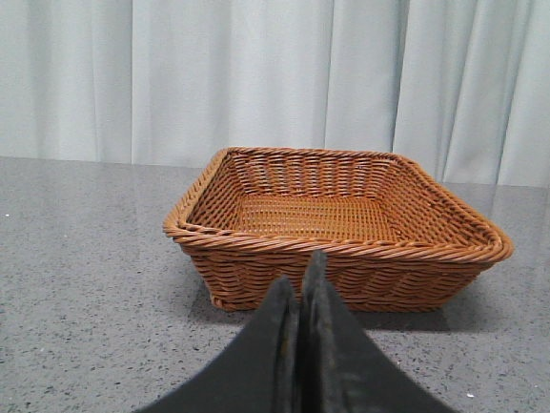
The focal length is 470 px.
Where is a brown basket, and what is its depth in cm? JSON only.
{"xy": [338, 249], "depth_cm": 29.8}
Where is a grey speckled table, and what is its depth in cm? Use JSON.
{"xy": [86, 315], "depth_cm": 32.6}
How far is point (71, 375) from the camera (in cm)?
26.5
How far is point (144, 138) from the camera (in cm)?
77.3
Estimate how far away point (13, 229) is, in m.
0.47
